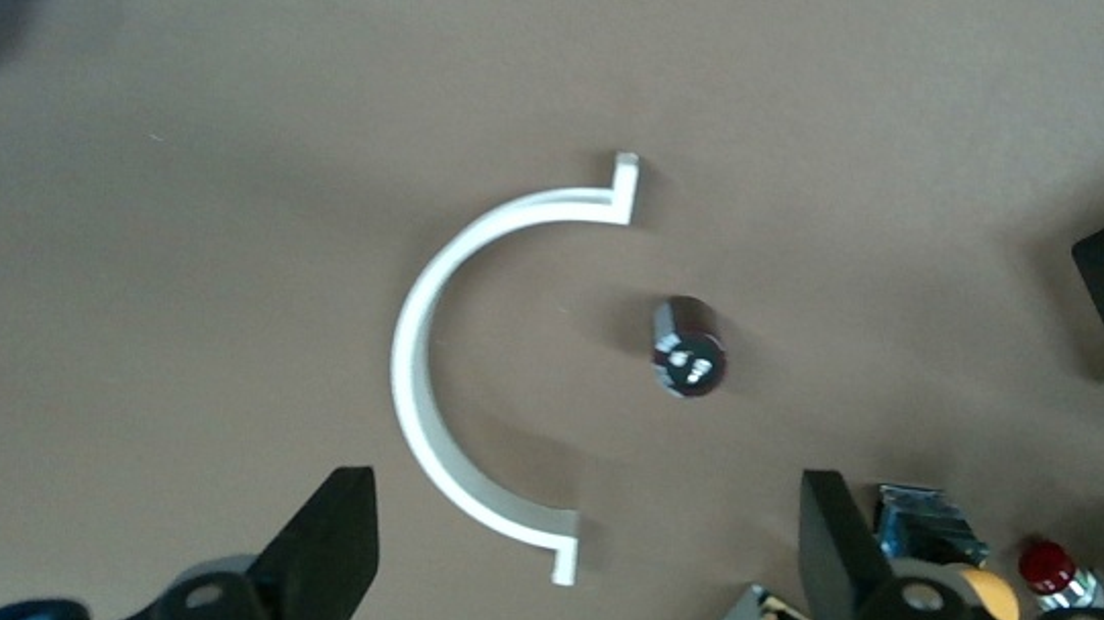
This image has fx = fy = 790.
The capacitor at (686, 343) and the big white curved clip at (500, 508) sit about 125mm from each other.
In reality, the capacitor at (686, 343) is 27mm wide.
Comparing how far the big white curved clip at (500, 508) and the capacitor at (686, 343) are from the camera, the farther is the big white curved clip.
